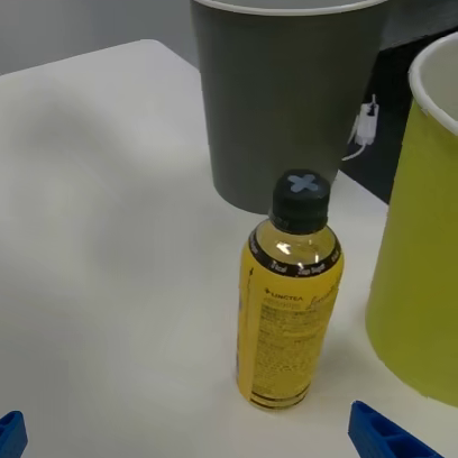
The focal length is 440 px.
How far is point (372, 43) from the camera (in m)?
0.394
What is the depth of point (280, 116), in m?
0.431
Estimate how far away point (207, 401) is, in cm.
38.2
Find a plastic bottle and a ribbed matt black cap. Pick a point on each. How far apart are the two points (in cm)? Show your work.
Plastic bottle: pixel (290, 274), depth: about 24.9 cm
Ribbed matt black cap: pixel (295, 202), depth: about 22.7 cm
Gap across the image: about 3.6 cm
Depth gap = 24.9 - 22.7 = 2.2 cm
Distance = sqrt(gap across the image^2 + depth gap^2) = sqrt(3.6^2 + 2.2^2) = 4.2 cm
